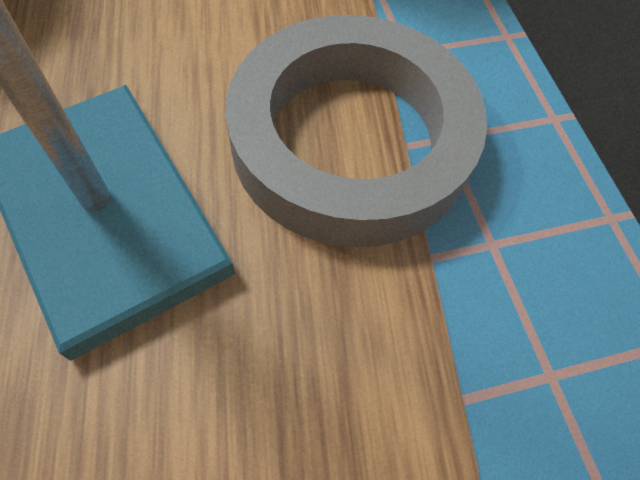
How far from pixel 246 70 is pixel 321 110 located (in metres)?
0.042

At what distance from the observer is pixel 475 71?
28.0 centimetres

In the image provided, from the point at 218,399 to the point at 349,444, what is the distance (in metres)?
0.050

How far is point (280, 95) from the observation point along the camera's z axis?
9.84 inches

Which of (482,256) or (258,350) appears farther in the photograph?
(482,256)

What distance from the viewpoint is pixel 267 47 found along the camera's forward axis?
24.6 cm

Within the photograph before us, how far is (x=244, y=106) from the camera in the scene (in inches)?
9.02

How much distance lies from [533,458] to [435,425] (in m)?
0.037

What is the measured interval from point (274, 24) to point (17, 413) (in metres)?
0.219

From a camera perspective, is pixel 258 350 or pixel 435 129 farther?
pixel 435 129

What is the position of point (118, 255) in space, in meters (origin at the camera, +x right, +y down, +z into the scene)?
(-0.077, 0.006, 0.204)

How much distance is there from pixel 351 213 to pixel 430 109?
0.077 meters

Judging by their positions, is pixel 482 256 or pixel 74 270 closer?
pixel 74 270

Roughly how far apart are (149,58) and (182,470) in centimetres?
19.6

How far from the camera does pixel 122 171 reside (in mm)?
222

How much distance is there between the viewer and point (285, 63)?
0.242 metres

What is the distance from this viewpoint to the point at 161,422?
0.192 metres

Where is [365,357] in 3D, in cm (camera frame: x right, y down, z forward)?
(1.8, 4.5, 20.6)

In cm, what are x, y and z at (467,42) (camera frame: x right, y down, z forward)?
(8.0, -10.7, 28.9)

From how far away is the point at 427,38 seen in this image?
0.831 feet

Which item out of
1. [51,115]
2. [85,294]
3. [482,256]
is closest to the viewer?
[51,115]

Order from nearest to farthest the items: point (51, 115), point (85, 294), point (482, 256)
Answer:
point (51, 115) < point (85, 294) < point (482, 256)

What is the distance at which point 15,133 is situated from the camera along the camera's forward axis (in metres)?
0.228
